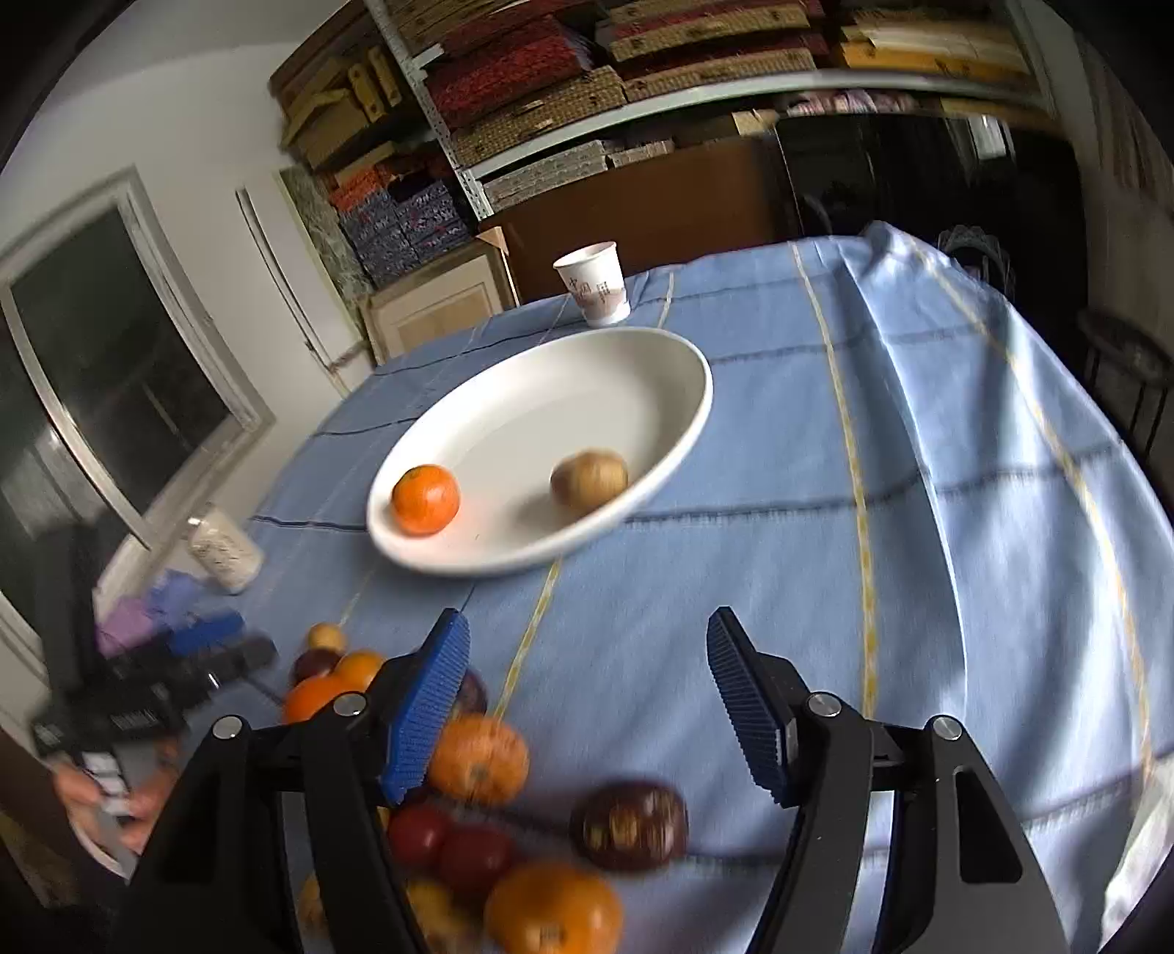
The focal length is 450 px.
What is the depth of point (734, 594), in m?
0.194
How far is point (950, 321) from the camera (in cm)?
25.8
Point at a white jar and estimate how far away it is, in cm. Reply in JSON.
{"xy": [221, 548], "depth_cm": 34.8}
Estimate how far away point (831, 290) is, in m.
0.368
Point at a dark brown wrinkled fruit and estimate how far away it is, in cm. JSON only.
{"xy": [629, 826], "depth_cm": 11.9}
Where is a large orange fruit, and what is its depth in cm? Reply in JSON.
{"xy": [425, 498], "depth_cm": 27.4}
